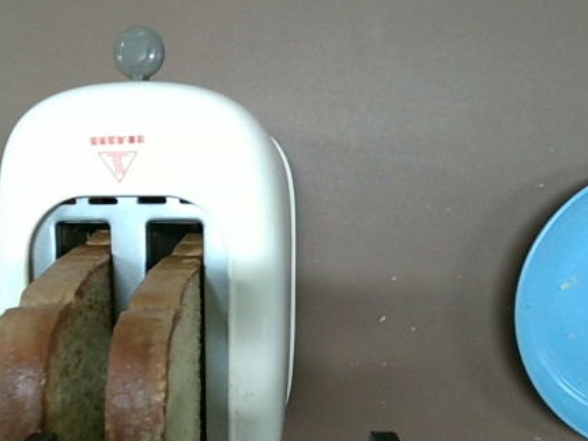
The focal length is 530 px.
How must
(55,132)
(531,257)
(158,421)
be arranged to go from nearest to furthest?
(158,421) → (55,132) → (531,257)

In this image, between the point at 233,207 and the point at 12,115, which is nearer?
the point at 233,207

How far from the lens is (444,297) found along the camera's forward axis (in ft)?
1.25

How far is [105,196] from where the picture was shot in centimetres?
22.3

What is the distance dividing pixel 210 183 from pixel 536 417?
1.011 feet

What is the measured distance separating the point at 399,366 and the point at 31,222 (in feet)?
0.89

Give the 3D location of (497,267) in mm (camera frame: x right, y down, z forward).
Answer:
(141, 33, 381)

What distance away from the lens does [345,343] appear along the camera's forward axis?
1.262 ft

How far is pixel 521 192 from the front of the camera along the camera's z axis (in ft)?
1.24

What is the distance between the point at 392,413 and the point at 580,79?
264 millimetres

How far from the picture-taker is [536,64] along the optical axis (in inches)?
14.77

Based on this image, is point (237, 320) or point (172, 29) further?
point (172, 29)

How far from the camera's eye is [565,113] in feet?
1.23

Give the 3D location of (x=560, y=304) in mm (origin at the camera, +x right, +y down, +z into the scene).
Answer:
(181, 58, 373)

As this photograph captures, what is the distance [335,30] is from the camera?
1.233 feet

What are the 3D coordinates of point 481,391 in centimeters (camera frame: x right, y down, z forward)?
(13.3, 12.3, 38.4)

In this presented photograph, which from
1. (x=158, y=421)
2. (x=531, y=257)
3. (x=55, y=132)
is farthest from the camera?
(x=531, y=257)

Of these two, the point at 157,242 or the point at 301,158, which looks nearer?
the point at 157,242

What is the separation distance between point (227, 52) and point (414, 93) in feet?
0.44

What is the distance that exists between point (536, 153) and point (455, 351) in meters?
0.15

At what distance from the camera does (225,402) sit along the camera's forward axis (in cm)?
22.5

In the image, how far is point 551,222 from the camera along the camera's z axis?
35.2 cm

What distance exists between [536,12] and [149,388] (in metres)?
0.35
